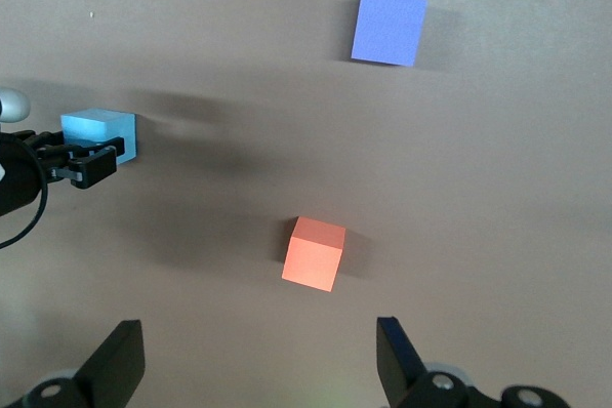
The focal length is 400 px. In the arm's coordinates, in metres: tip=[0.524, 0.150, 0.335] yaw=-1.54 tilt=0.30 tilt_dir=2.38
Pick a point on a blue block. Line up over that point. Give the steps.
Blue block: pixel (100, 134)
Going straight down, the gripper lands at: (335, 142)
Error right in the image ≈ -0.268 m
Error up in the image ≈ 0.014 m
Image right, in the arm's axes = (cos(yaw), sin(yaw)) = (cos(-1.54), sin(-1.54)) = (0.031, -1.000)
Image up, in the arm's axes = (-sin(yaw), cos(yaw)) = (1.000, 0.031)
Move = error right × image right + error up × image up = -0.268 × (0.031, -1.000) + 0.014 × (1.000, 0.031) = (0.006, 0.268) m
Goal = tip + move = (0.524, 0.150) + (0.006, 0.268) = (0.530, 0.418) m
Length of the move = √(0.006² + 0.268²) = 0.268 m
Lined up before the move (within 0.02 m)? 0.268 ≥ 0.02, so no
